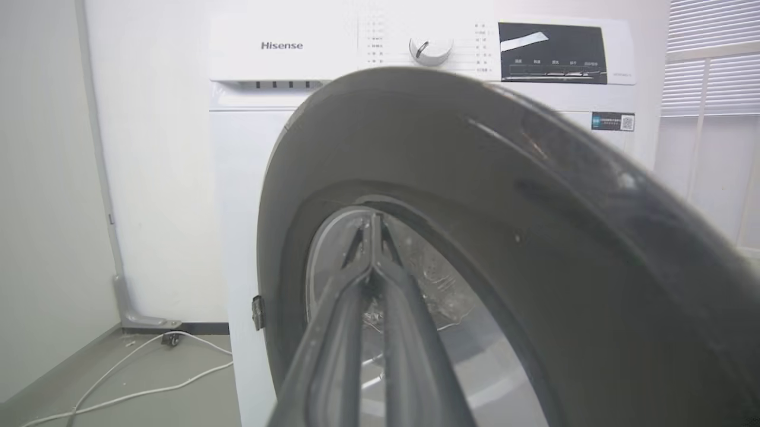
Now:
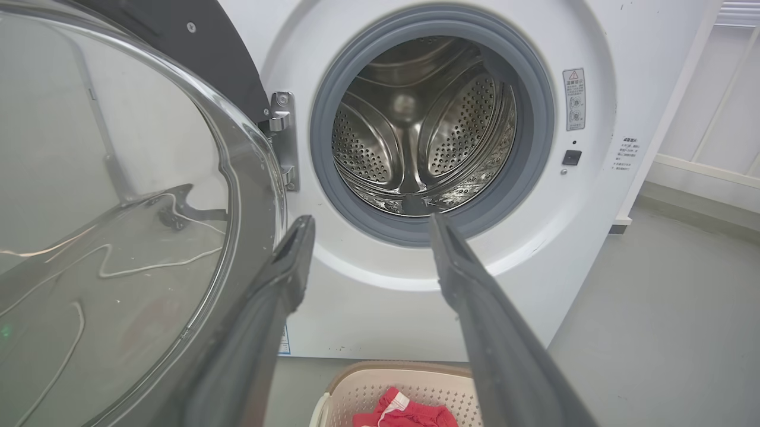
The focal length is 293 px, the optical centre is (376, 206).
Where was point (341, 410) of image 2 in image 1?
out of view
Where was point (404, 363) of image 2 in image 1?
out of view
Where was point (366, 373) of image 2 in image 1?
out of view
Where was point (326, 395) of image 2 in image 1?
out of view
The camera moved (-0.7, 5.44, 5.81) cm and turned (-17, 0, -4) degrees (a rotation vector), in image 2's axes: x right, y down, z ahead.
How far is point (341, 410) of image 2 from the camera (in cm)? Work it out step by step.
Match in image 1: out of view, so can't triangulate
Depth ≈ 44.9 cm
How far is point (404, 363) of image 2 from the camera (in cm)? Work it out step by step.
Match in image 1: out of view, so can't triangulate
Depth ≈ 47.8 cm
